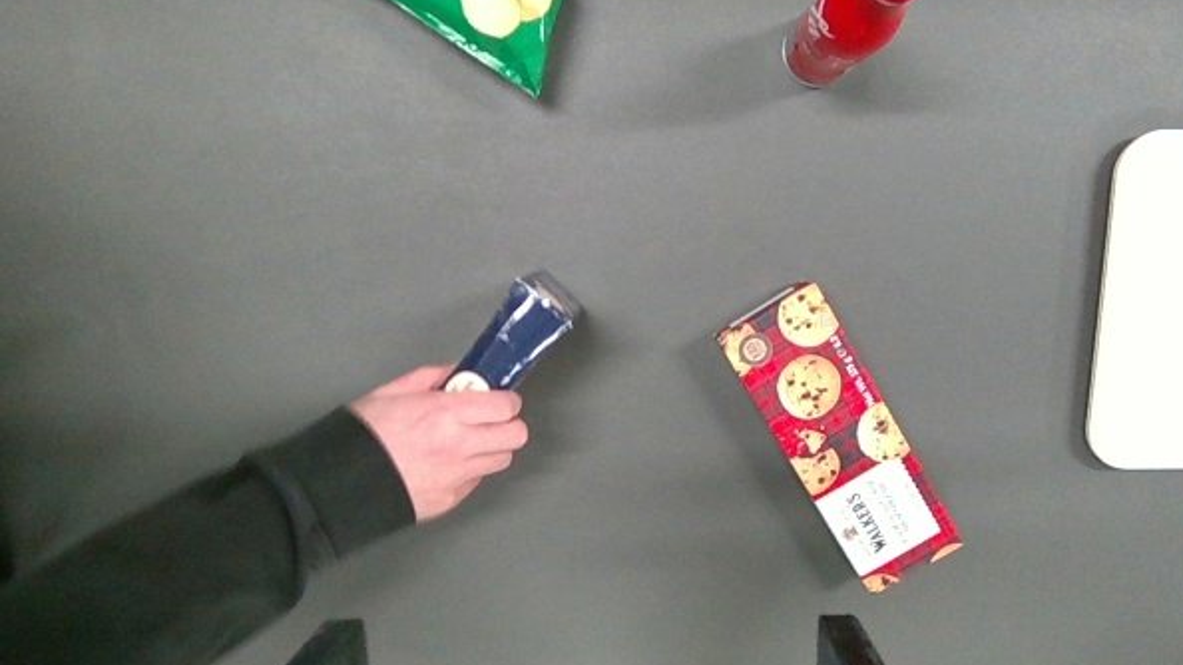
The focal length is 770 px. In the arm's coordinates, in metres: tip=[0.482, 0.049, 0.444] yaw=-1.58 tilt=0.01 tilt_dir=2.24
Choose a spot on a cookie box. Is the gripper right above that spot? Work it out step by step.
Cookie box: pixel (833, 421)
Where the gripper would land: (628, 341)
Offset right in the picture ≈ 0.150 m
Offset up in the picture ≈ -0.056 m
Picture right, in the arm's axes = (cos(yaw), sin(yaw)) = (cos(-1.58), sin(-1.58)) = (-0.009, -1.000)
Picture up, in the arm's axes = (-sin(yaw), cos(yaw)) = (1.000, -0.009)
Move = offset right × picture right + offset up × picture up = 0.150 × (-0.009, -1.000) + (-0.056) × (1.000, -0.009) = (-0.057, -0.149) m
Target = tip + move = (0.482, 0.049) + (-0.057, -0.149) = (0.425, -0.100) m
Length of the move = √((-0.057)² + (-0.149)²) = 0.160 m
Lined up (within 0.02 m)? 0.160 ≥ 0.02, so no
